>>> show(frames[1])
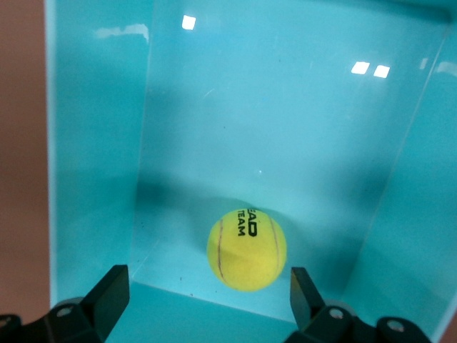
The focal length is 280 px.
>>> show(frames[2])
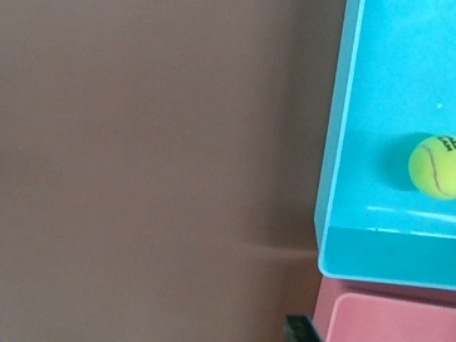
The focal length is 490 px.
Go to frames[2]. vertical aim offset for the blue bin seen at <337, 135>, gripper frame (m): up by 0.04
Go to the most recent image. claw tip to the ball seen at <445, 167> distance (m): 0.41
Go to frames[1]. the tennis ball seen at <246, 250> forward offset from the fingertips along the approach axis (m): 0.04
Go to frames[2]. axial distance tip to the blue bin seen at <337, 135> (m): 0.30
